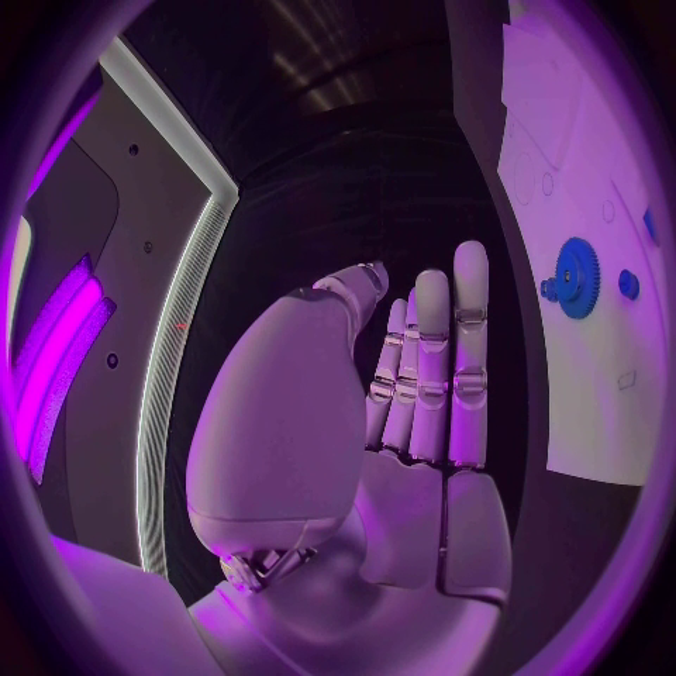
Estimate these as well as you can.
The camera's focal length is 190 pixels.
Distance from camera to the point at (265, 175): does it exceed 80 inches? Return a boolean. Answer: False
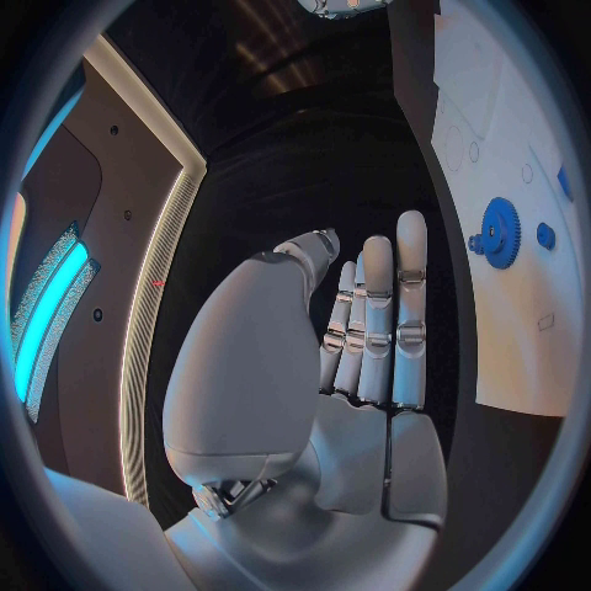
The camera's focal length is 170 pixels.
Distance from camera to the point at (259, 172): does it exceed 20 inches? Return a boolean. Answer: True
